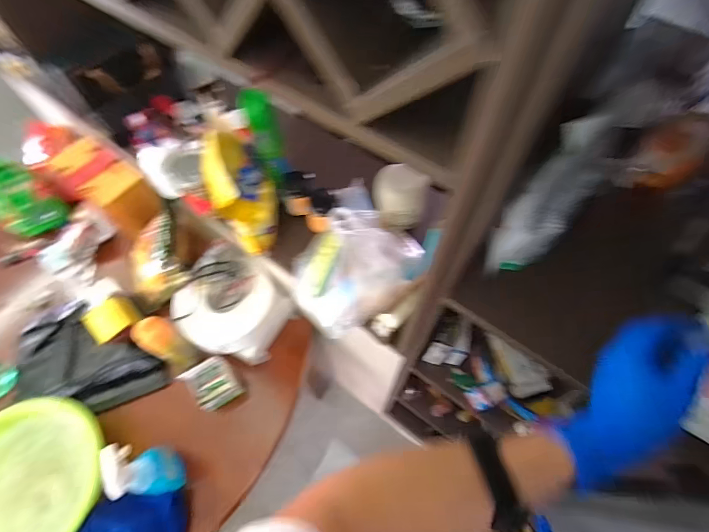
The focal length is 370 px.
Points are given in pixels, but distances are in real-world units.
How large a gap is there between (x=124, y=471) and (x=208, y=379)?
0.240 meters

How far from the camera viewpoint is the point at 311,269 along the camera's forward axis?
0.785 m

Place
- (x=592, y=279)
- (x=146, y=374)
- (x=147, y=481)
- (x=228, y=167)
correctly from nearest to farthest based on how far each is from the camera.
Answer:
(x=592, y=279), (x=228, y=167), (x=147, y=481), (x=146, y=374)

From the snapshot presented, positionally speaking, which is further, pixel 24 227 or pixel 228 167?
pixel 24 227

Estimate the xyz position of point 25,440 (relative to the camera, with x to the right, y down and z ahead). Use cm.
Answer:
(-73.7, 39.1, 83.7)

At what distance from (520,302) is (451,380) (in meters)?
0.236

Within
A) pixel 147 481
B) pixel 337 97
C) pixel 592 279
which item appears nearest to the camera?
pixel 337 97

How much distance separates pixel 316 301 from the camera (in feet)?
2.520

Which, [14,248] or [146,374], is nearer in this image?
[146,374]

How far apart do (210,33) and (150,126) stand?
0.634m

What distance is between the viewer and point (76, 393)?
877mm

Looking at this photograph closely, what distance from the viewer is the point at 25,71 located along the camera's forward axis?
112.2 centimetres

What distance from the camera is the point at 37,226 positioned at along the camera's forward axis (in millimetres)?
1111

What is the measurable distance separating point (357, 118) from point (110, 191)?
0.988 m

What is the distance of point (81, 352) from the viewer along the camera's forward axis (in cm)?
103.3

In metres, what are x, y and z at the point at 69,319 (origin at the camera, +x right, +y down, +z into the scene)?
(-0.773, 0.145, 1.010)

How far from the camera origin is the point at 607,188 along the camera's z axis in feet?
1.840

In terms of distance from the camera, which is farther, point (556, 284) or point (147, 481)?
point (147, 481)

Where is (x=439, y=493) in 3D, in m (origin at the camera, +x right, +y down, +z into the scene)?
(0.067, 0.179, 0.294)

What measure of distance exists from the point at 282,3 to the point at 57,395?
1007 mm

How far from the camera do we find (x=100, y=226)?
106.4cm

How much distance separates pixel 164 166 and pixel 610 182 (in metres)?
0.846

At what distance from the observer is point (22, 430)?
0.841m
